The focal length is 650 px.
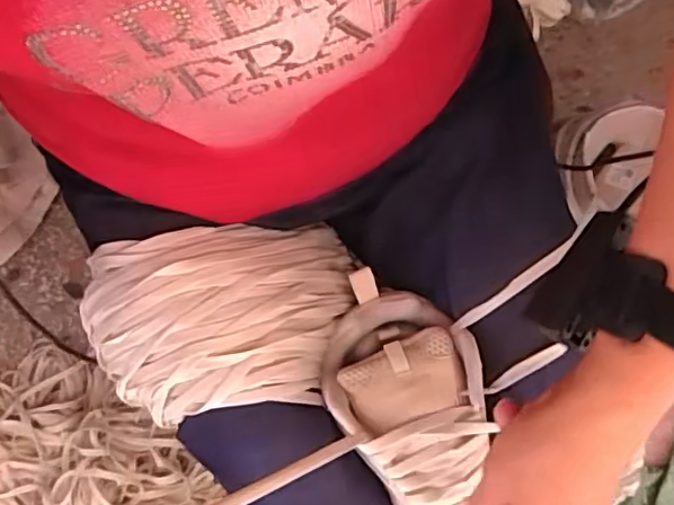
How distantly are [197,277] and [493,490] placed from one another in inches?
8.51

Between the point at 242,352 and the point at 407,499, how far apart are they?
140 millimetres

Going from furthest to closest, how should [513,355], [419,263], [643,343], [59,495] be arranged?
[59,495], [419,263], [513,355], [643,343]

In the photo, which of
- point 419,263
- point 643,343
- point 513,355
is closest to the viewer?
point 643,343

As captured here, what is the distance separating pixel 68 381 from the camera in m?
0.85

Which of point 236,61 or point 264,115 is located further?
point 264,115

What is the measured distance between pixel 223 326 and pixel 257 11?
0.790 ft

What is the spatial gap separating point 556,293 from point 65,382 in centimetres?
71.2

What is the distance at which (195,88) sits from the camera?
251 mm

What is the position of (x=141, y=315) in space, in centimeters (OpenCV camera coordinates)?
(-12.6, 4.0, 41.9)

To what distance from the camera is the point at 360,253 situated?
19.66 inches

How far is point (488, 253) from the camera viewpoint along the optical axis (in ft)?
1.44

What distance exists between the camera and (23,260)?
910mm

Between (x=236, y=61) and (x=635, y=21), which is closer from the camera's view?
(x=236, y=61)

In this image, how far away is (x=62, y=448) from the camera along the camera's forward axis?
2.671 feet

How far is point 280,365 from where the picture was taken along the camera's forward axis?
426mm

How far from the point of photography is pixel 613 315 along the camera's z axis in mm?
282

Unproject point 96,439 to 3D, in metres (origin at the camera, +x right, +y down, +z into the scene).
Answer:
(-0.289, 0.224, 0.783)

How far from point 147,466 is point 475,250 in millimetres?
553

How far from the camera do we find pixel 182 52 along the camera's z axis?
222mm

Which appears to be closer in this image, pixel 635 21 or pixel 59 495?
pixel 59 495

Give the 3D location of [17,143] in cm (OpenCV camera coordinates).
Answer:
(-42.1, -14.3, 85.8)

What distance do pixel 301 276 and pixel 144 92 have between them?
223 millimetres
